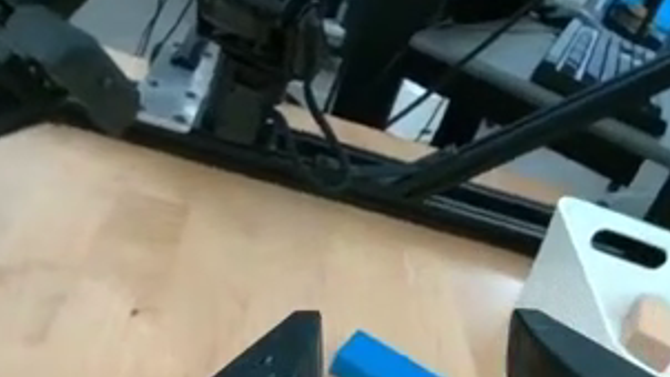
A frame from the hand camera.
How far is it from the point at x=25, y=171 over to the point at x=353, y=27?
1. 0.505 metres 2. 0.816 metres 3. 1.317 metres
1
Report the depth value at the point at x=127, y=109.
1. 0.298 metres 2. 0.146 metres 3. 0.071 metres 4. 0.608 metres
1
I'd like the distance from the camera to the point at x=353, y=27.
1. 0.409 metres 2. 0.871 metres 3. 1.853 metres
2
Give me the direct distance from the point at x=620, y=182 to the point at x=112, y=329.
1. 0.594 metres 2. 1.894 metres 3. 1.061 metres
1
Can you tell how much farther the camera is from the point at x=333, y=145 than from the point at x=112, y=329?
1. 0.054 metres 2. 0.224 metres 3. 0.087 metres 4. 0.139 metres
2
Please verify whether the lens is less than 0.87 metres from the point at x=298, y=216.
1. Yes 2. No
1
